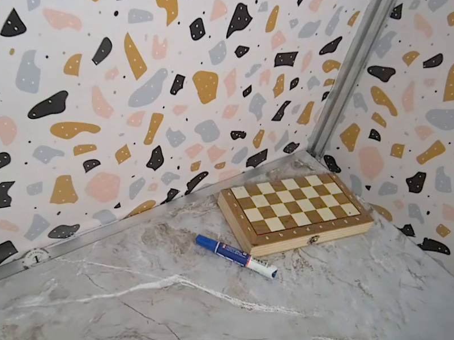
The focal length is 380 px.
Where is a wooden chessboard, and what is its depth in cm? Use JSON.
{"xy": [283, 215], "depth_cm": 62.4}
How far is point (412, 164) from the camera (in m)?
0.70
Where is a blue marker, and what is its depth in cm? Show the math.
Pixel: (219, 248)
Edges: (196, 237), (275, 274)
Size in the image = √((275 - 196)² + (274 - 237)²) = 87 px
Real size ≈ 12.9 cm
Depth = focal length × real size / size in the image = 380 × 12.9 / 87 = 56.3 cm
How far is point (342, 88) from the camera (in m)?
0.74
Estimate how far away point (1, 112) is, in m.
0.41
